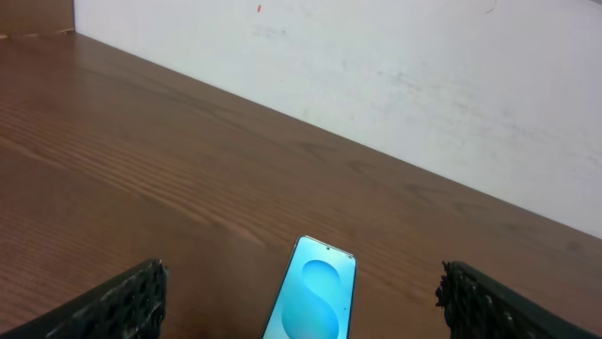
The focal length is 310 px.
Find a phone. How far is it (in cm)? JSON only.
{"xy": [310, 315], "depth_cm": 26.3}
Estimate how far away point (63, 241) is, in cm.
25.0
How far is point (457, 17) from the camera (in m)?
0.501
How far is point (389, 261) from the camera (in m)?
0.366
